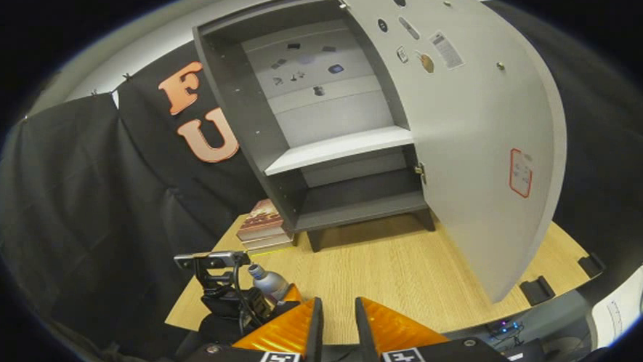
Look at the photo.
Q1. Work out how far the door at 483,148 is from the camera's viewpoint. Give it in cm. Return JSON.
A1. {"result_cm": 23.3}

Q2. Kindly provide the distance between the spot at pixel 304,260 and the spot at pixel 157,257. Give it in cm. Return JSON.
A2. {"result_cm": 100.0}

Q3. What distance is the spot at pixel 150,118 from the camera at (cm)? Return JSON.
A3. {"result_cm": 93.6}

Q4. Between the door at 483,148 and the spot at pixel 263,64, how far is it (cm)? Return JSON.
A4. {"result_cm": 86.6}

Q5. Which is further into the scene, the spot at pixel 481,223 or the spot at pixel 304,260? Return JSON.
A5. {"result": "spot at pixel 304,260"}

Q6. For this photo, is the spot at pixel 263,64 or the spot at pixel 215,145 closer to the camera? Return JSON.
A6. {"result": "spot at pixel 263,64"}

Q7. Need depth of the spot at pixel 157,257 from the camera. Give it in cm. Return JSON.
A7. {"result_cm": 103.5}

